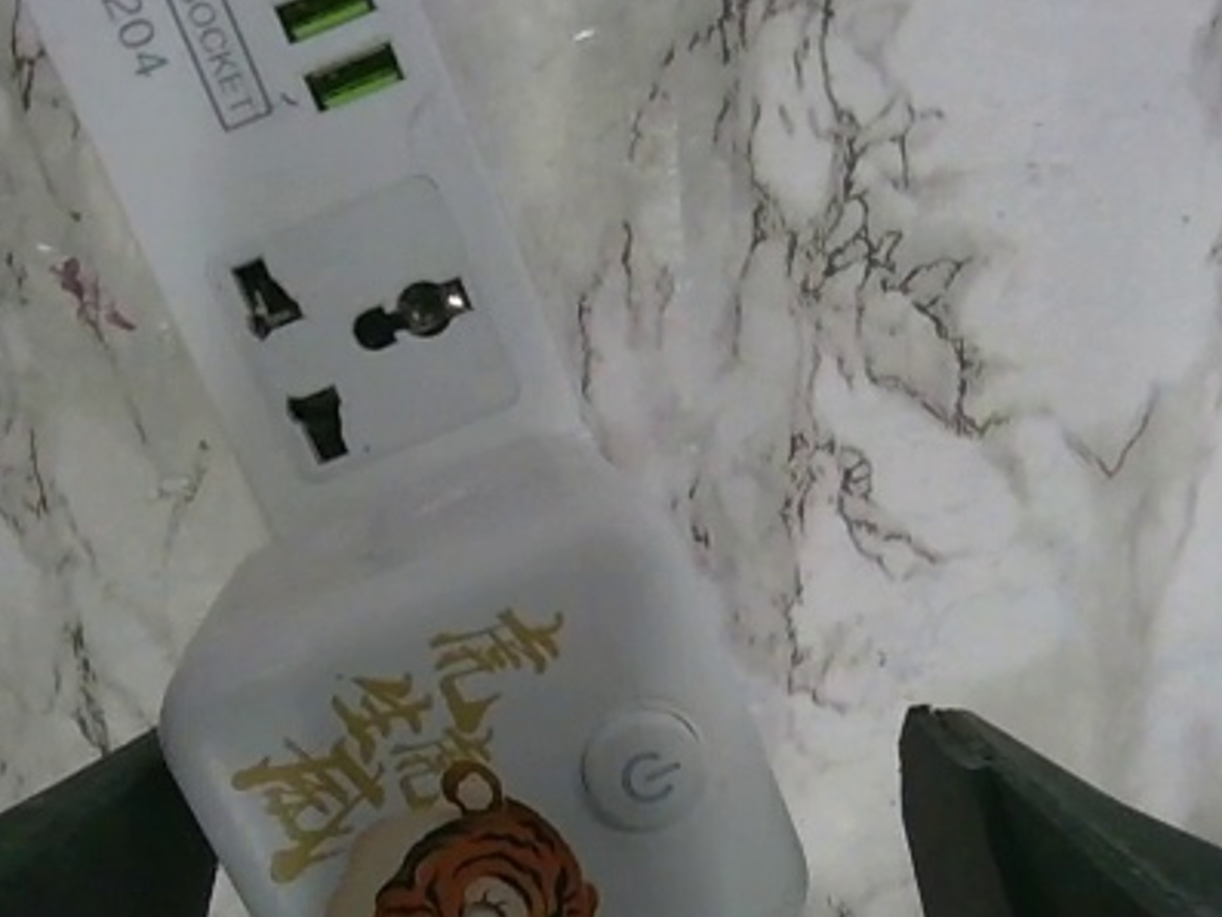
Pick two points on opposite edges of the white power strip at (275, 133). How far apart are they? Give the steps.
Real size ≈ 4.7 cm
Opposite edges: (123, 201), (441, 60)
Size in the image = sqrt((441 - 123)^2 + (201 - 60)^2) = 348 px
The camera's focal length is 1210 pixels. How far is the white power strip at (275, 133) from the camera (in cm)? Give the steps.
Distance = focal length * real size / size in the image = 1210 * 4.7 / 348 = 16.3 cm
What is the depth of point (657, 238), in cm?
20.1
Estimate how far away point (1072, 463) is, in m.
0.22
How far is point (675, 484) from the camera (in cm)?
21.1
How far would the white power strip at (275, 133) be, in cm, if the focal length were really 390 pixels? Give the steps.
Distance = focal length * real size / size in the image = 390 * 4.7 / 348 = 5.3 cm
